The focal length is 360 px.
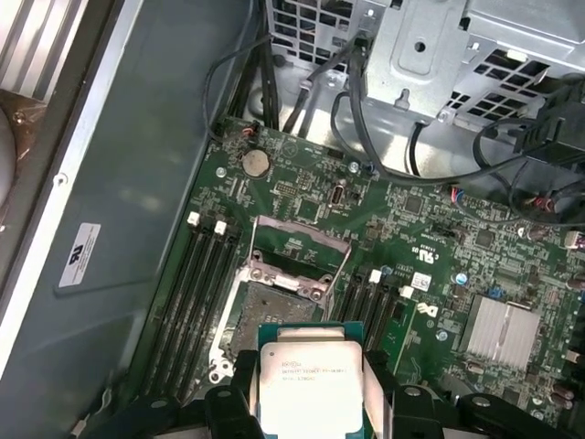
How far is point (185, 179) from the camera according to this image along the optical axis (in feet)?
0.86

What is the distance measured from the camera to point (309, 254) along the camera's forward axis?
272mm

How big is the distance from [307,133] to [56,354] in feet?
0.72

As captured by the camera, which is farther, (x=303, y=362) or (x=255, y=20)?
(x=255, y=20)

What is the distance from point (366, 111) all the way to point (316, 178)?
0.238 feet

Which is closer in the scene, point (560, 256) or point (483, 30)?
point (483, 30)

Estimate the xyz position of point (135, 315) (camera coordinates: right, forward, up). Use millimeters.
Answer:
(-109, 255, -65)

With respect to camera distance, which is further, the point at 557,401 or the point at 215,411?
the point at 557,401

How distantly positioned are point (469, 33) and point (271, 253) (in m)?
0.19

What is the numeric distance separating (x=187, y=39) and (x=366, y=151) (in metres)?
0.12

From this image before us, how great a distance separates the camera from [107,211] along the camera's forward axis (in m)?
0.17

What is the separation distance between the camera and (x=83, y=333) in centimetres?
19.2

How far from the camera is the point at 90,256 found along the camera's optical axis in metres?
0.17

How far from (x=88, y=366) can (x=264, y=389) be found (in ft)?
0.41

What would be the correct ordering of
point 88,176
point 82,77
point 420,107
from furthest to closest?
point 420,107 > point 88,176 > point 82,77

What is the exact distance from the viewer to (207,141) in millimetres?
274

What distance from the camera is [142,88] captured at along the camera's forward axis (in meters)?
0.16

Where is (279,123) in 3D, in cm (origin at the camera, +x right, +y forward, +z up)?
(-0.9, 29.5, 8.1)

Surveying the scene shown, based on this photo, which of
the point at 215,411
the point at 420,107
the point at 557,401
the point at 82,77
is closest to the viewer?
the point at 215,411

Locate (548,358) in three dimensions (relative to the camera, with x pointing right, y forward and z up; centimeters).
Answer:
(19.0, 26.3, -9.9)

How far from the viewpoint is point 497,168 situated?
25.5 centimetres

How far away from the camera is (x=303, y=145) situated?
0.912 feet

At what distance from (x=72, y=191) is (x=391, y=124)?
0.24 metres
